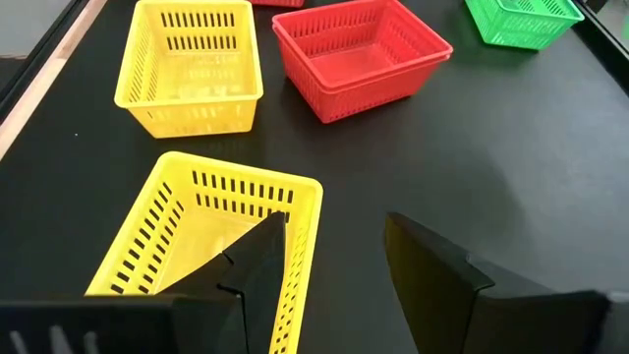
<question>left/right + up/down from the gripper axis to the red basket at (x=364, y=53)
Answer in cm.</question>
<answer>right by 5.0 cm; up by 5.9 cm</answer>
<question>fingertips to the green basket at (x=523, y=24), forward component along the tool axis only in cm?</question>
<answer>35.1 cm</answer>
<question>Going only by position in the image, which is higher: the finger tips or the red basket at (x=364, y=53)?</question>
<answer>the red basket at (x=364, y=53)</answer>
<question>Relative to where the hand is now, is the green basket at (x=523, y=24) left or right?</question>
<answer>right</answer>
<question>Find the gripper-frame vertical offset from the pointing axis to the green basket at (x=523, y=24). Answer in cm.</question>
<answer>up by 9.6 cm</answer>
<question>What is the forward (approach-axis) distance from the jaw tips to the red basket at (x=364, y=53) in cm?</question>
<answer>32.3 cm</answer>
